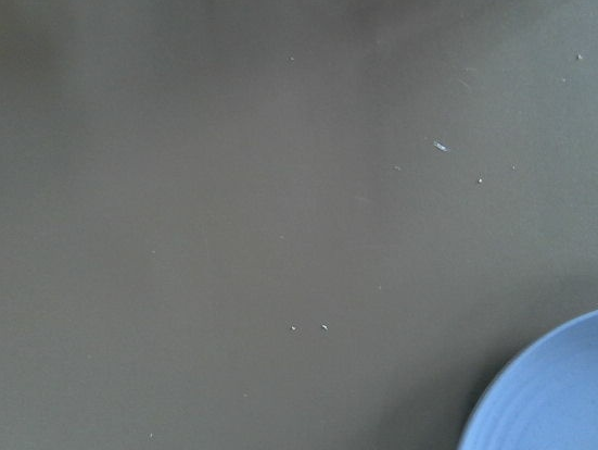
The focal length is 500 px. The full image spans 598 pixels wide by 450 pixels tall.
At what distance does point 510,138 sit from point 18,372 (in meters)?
0.305

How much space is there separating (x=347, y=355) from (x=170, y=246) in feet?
0.382

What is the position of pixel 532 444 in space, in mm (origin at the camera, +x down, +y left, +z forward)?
(124, -133, 289)

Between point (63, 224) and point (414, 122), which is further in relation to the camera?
point (414, 122)

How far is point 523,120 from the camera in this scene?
11.80 inches

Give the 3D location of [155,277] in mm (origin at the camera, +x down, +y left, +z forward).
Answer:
(29, 79, 277)

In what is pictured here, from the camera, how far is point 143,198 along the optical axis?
278 mm

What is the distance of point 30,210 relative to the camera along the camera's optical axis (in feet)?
0.893

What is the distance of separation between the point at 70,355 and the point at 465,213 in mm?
234

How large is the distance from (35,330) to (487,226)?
0.850ft

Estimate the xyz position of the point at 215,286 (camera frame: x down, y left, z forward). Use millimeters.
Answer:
(34, 46, 280)

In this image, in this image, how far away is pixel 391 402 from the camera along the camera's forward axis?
287 mm

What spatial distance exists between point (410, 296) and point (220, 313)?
10.8 cm

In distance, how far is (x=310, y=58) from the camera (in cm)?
28.9

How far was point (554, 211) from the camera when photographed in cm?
30.0

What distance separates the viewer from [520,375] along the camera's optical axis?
27.7 centimetres

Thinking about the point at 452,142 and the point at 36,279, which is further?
the point at 452,142

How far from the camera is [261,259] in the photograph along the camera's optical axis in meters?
0.283

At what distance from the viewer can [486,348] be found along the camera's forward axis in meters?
0.294

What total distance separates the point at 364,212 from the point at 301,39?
106 mm

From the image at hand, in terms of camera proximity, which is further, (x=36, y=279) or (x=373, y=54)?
(x=373, y=54)
